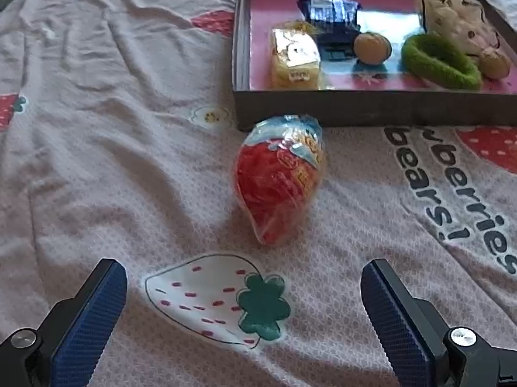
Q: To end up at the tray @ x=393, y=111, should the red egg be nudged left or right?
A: Right.
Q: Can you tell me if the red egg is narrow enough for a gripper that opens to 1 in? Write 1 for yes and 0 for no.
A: 0
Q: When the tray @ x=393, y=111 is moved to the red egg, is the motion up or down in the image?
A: Down.
